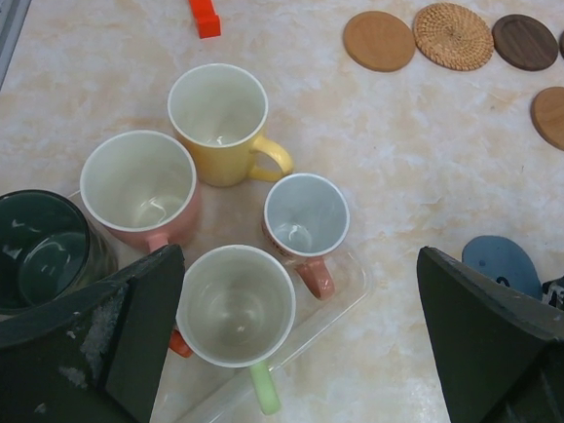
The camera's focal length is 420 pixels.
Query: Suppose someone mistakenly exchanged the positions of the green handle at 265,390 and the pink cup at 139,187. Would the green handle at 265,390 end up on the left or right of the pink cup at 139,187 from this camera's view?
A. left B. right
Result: A. left
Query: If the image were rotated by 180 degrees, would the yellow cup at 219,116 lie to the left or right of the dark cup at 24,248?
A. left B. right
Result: A. left
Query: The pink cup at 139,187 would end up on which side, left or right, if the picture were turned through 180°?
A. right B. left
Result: A. right
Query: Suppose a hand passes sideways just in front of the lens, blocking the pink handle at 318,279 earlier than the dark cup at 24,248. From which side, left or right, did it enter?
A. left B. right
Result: B. right
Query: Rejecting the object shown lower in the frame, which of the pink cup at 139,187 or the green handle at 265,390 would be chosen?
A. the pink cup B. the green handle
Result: A. the pink cup
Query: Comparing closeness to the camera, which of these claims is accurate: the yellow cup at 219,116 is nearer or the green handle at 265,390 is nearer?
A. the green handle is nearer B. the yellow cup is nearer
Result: A. the green handle is nearer
